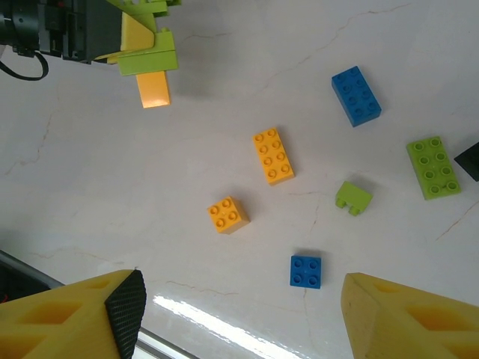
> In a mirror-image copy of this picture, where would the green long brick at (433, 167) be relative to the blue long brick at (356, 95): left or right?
left
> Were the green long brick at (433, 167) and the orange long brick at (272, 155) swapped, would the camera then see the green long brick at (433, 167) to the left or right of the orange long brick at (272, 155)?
left
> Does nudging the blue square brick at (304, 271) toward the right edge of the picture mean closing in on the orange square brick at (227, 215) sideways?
no
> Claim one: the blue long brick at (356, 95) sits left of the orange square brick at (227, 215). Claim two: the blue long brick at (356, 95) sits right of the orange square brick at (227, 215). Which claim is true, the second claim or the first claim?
the second claim
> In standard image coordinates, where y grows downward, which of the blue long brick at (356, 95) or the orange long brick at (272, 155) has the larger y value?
the orange long brick
